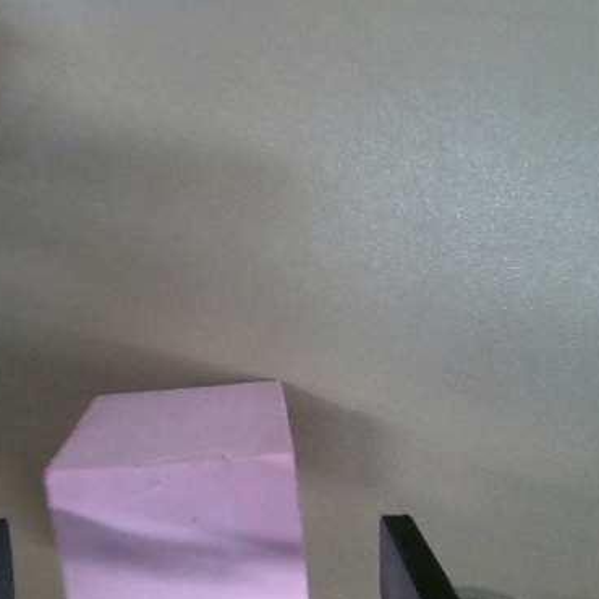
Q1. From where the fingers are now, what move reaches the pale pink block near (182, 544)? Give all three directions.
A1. left by 0.1 inches, then down by 0.0 inches, then back by 0.3 inches

